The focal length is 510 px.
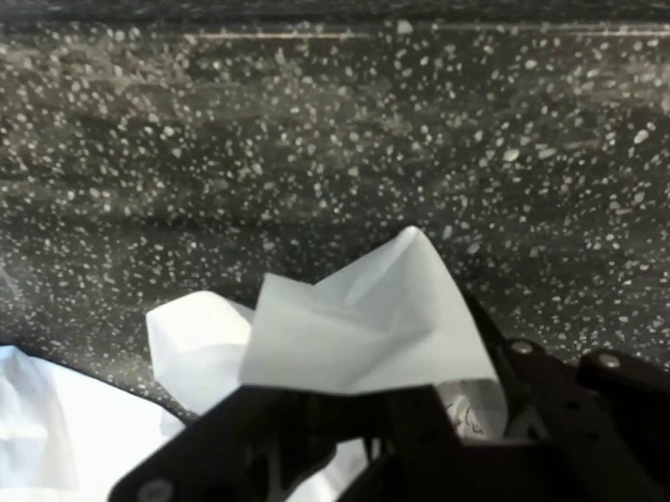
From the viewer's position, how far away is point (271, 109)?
0.137 m

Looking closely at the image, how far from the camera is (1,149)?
15.5 cm

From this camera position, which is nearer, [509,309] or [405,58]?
[405,58]

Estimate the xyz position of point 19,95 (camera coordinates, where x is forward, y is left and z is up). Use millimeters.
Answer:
(143, 88, 44)

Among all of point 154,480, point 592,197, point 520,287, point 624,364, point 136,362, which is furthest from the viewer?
point 136,362

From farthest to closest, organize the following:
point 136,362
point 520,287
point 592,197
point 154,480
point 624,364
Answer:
point 136,362 > point 520,287 > point 592,197 > point 624,364 > point 154,480

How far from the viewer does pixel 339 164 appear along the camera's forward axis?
144 mm

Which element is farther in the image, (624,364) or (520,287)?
(520,287)

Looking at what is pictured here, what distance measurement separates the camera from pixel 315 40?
0.125 metres

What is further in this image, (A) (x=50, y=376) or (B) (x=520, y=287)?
(A) (x=50, y=376)

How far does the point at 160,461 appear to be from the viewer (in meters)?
0.084

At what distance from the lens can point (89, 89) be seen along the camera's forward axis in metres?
0.139

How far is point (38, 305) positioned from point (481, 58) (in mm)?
179

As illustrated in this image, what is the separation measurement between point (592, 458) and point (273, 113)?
10.6 centimetres

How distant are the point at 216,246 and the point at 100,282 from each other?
0.050 m

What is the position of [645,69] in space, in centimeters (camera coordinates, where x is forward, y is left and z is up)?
(12.0, -7.2, 4.3)

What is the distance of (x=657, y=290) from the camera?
0.519ft

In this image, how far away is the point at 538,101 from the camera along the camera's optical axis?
0.127 m

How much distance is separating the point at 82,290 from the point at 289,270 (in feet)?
0.263

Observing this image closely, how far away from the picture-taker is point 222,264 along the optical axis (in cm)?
17.2

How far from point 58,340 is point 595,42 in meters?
0.211

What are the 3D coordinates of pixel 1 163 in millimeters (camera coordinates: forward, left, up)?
(158, 103, 27)

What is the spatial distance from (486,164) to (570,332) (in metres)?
0.072
